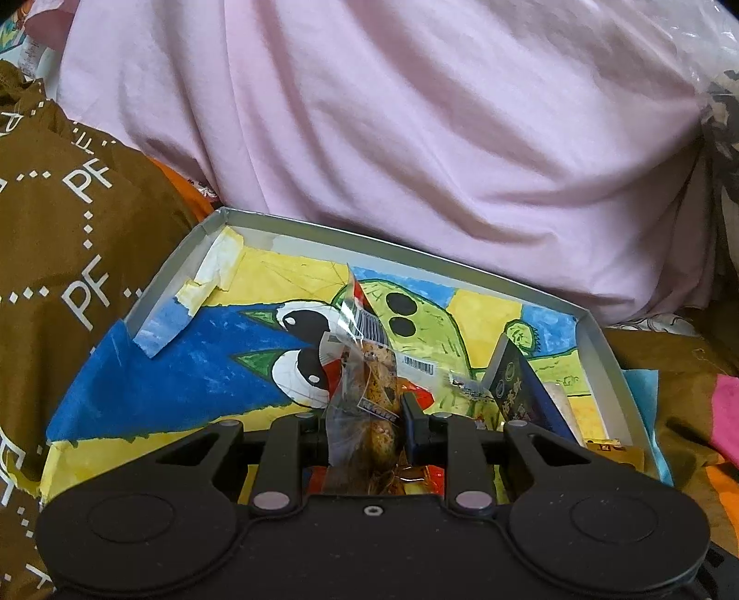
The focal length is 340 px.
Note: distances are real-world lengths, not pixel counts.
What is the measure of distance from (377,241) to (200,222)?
138 millimetres

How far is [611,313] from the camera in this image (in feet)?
1.05

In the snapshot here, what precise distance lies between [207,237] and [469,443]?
23.2 cm

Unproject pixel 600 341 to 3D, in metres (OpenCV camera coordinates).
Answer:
(0.207, 0.021, 0.267)

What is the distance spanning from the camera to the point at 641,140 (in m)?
0.26

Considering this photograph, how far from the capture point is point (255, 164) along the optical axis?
0.836 feet

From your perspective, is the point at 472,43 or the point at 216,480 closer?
the point at 216,480

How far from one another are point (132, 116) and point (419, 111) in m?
0.26

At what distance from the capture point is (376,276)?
27.8 cm

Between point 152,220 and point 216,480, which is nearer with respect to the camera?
point 216,480

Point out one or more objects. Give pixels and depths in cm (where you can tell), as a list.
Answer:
- shallow grey tray (153, 296): 17.7 cm
- pink cloth mound (416, 139): 24.9 cm
- clear-wrapped snack packet (370, 369)

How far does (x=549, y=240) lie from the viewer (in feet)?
0.94

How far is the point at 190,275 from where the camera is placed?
0.708 feet

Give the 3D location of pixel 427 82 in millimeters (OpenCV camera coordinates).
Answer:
(45, -198, 239)

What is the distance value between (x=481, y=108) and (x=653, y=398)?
285 millimetres

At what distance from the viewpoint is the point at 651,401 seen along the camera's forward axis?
0.21 meters

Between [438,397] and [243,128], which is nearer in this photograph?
[438,397]

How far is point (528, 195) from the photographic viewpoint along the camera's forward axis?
0.28 m
